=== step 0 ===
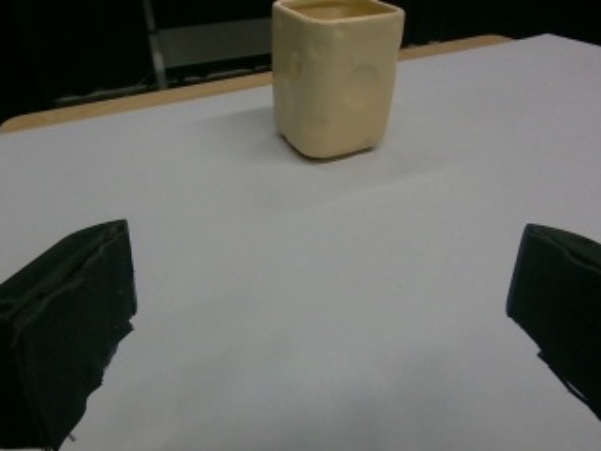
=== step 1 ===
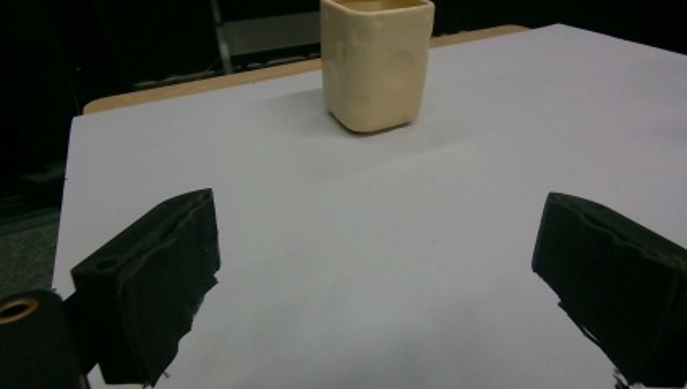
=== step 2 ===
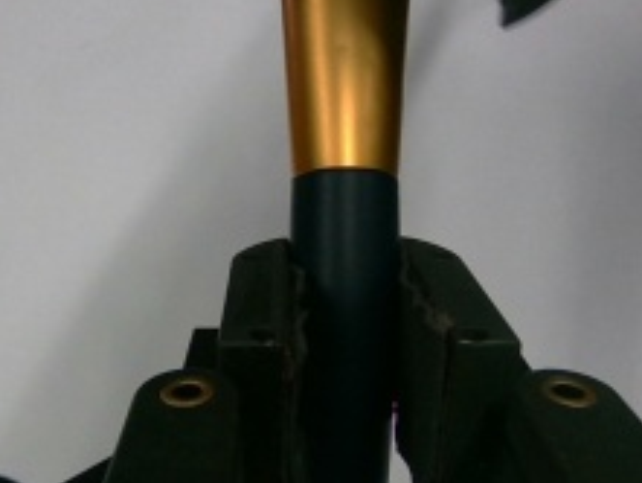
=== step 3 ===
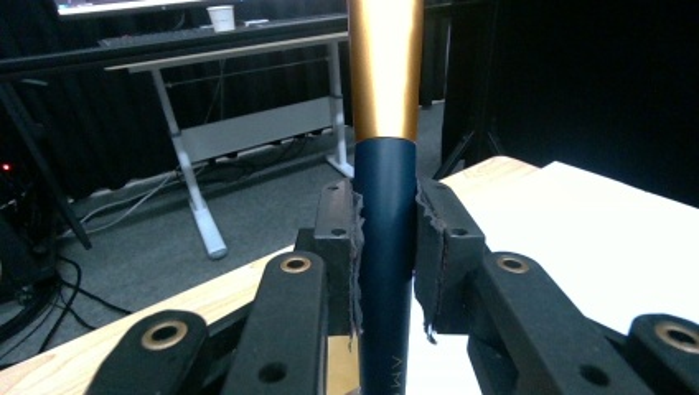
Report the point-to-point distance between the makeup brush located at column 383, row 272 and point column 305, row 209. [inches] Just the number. 61.2
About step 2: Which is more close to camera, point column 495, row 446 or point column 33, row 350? point column 495, row 446
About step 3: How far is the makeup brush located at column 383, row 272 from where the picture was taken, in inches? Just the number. 3.7
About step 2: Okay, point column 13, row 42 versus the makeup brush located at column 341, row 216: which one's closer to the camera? makeup brush located at column 341, row 216
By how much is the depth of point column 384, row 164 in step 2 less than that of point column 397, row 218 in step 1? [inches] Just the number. 6.6
